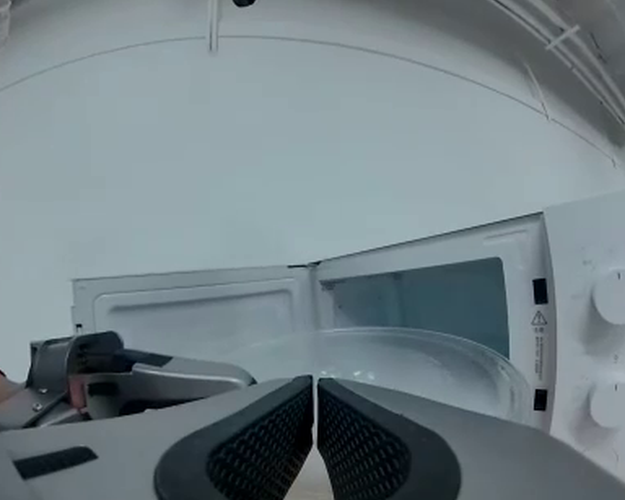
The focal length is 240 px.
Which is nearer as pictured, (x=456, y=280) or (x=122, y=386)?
(x=122, y=386)

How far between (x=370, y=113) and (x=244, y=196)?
680mm

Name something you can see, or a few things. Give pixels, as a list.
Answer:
- plate [396,360]

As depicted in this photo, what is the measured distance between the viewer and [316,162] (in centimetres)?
92.2

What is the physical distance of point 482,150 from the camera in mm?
1185

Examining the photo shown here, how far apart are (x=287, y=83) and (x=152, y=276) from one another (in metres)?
1.004

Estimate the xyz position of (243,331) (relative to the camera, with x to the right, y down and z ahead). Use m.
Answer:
(-0.101, 0.118, 0.341)

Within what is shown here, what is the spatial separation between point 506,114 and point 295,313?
1978mm

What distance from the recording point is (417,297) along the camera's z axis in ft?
1.775

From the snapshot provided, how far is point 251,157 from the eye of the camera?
34.09 inches

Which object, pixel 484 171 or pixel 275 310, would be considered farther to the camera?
pixel 484 171

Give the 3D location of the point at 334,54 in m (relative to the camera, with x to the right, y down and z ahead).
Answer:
(0.105, -0.963, 1.033)

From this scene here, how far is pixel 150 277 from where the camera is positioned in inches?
10.86

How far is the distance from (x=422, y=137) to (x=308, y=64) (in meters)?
0.637

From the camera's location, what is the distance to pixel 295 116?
36.62 inches

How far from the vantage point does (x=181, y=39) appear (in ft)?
2.840

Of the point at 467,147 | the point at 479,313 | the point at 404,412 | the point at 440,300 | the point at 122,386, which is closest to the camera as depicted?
the point at 404,412

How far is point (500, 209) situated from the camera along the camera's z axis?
1156 millimetres
